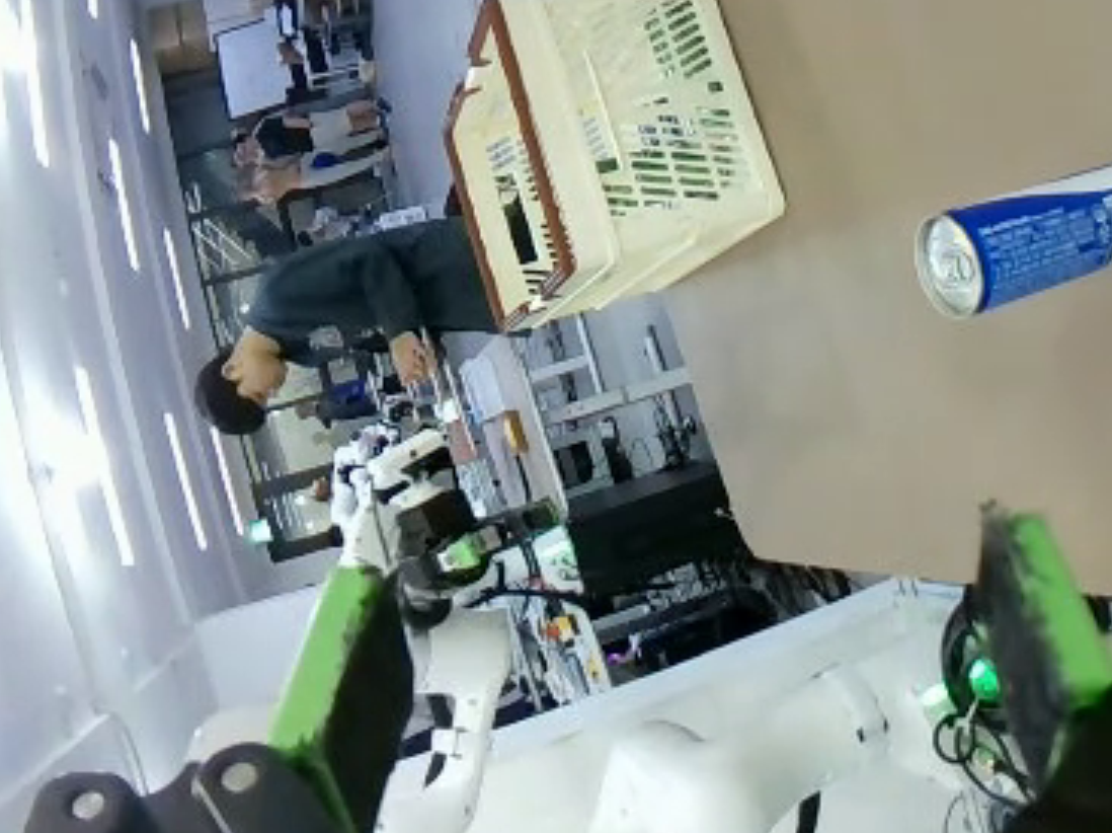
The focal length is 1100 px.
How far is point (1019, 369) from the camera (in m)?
0.71
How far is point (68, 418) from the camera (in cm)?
417.5
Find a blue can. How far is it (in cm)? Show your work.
Location: (1040, 244)
Edge pixels: (1028, 191), (1055, 287)
Span in pixels = sqrt((1055 - 1028)^2 + (287 - 191)^2) = 100 px
Actual span: about 5.1 cm
Distance from the camera = focal length * actual span / span in pixels = 1100 * 5.1 / 100 = 56.1 cm
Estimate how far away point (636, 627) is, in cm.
356.0
